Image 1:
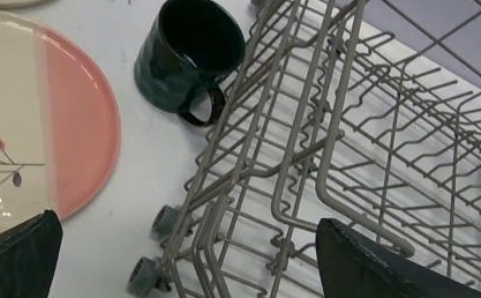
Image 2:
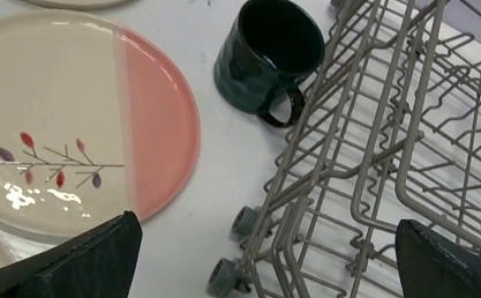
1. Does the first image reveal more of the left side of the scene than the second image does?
no
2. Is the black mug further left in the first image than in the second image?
yes
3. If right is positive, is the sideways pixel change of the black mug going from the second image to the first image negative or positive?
negative
